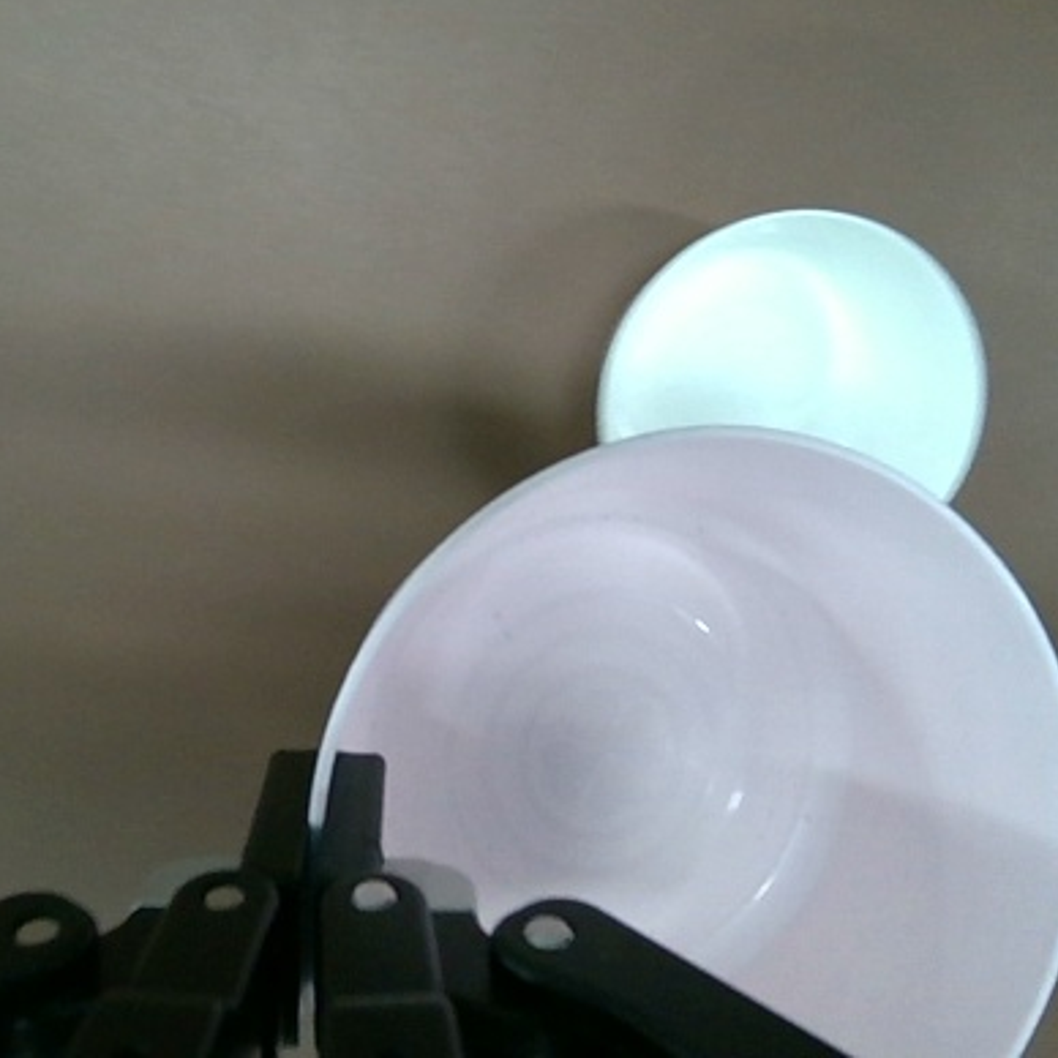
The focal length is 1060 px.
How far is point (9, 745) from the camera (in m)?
0.372
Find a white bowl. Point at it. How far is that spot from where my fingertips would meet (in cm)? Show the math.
Where the fingertips would meet: pixel (323, 814), depth ≈ 16.4 cm
White bowl: pixel (813, 323), depth ≈ 35.3 cm
Ahead = object depth − fingertip depth = 35.3 − 16.4 = 18.9 cm
Right of the fingertips ≈ 15.2 cm
Down from the fingertips ≈ -9.3 cm
Straight-line distance = √(ahead² + right² + down²) = √(18.9² + 15.2² + (-9.3)²) = 26.0 cm
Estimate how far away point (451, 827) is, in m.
0.181
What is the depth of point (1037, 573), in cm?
38.1
